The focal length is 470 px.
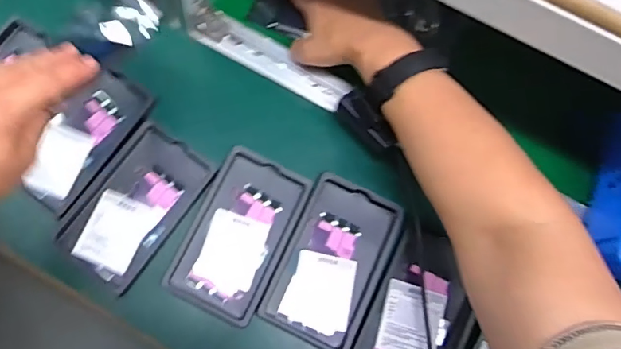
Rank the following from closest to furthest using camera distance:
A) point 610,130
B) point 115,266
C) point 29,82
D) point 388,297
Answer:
1. point 29,82
2. point 115,266
3. point 388,297
4. point 610,130

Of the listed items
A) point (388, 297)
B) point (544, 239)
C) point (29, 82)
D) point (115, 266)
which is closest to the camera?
point (29, 82)

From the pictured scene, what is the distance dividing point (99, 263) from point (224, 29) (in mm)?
287

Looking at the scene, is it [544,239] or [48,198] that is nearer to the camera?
[544,239]

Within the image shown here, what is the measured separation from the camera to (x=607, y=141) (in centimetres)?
54.3

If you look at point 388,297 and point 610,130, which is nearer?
point 388,297

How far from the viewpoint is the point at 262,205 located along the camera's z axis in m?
0.484

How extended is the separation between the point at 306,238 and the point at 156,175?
167mm

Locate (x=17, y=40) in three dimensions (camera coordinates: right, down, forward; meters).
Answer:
(-0.315, -0.145, 0.471)

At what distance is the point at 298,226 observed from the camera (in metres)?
0.484

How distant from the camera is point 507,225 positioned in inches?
14.61

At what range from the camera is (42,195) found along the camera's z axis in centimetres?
44.2

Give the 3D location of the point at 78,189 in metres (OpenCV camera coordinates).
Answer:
(-0.233, 0.016, 0.451)

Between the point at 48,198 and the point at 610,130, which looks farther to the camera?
the point at 610,130

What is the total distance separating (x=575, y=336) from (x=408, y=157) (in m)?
0.185

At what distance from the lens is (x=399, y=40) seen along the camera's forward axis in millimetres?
445

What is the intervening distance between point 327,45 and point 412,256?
0.748 feet

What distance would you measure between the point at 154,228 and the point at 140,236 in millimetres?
16

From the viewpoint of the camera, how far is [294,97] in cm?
54.0

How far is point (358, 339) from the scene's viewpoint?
0.467 meters

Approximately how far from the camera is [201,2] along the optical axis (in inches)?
19.71

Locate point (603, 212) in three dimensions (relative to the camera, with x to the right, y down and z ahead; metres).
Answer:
(0.288, 0.038, 0.517)

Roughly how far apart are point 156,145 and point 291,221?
16.0cm
